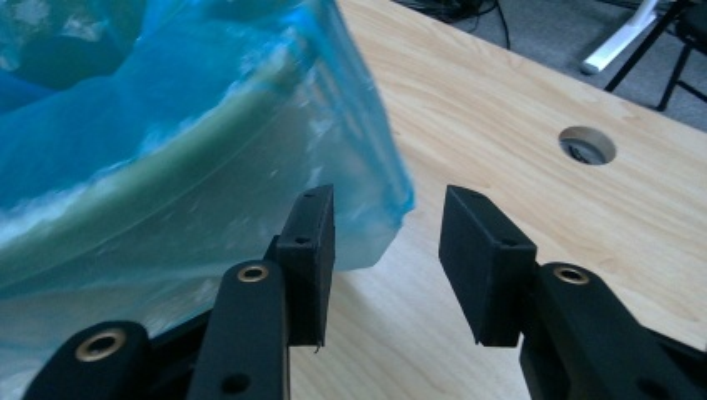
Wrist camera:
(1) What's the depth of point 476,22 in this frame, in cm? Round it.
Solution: Approx. 153 centimeters
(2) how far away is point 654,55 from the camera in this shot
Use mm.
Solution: Approx. 1358 millimeters
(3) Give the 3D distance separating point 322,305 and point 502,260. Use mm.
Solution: Approx. 40 millimeters
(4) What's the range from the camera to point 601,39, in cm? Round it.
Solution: Approx. 143 centimeters
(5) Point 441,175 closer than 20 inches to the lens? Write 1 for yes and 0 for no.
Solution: 1
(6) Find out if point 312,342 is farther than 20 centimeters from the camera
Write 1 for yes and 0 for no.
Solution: 0
